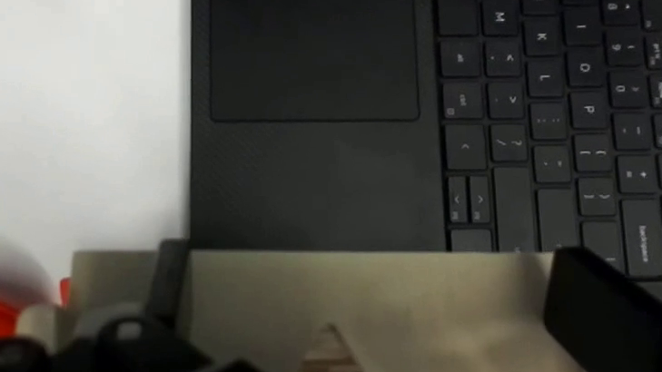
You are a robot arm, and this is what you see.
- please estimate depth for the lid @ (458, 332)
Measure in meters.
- Approximately 0.169 m
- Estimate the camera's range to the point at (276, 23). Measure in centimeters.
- Approximately 29.7 cm
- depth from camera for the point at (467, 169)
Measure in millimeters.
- Approximately 297 mm
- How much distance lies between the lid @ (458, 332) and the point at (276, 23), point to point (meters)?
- Approximately 0.177 m
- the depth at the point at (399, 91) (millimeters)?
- Approximately 300 mm
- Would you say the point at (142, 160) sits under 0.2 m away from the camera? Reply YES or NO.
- NO
